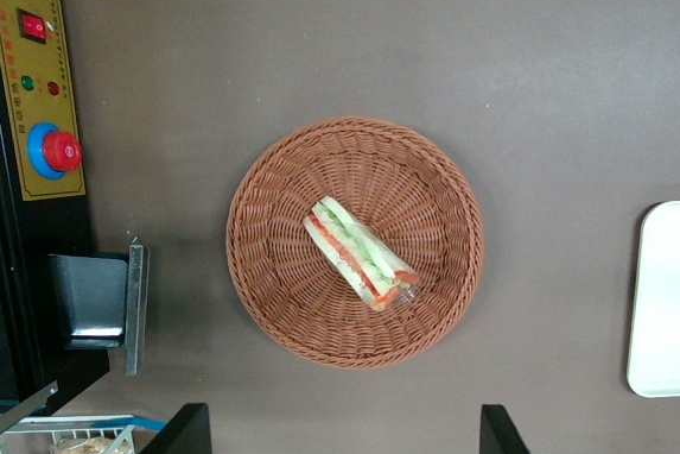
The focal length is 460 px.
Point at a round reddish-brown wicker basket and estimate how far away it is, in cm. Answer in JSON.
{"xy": [383, 171], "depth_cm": 54.2}
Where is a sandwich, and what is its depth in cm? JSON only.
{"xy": [375, 272], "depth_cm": 46.6}
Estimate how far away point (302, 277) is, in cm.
57.6
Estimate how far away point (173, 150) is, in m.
0.551
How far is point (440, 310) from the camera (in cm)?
55.4
